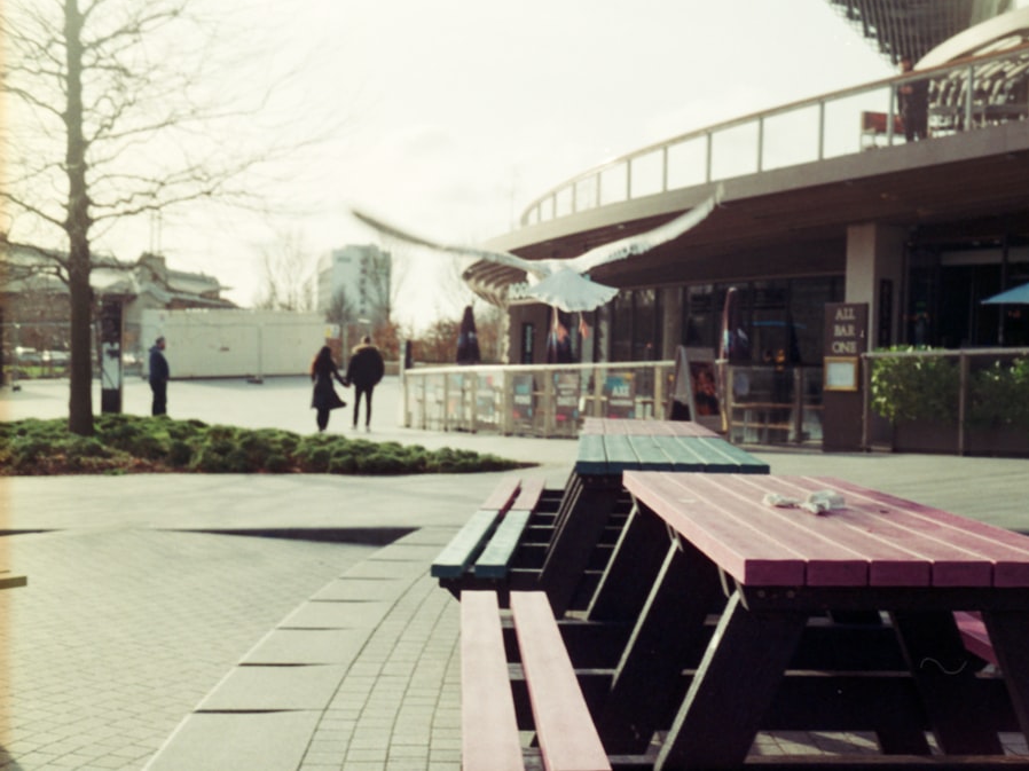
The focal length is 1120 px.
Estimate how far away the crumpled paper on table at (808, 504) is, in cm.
279.5
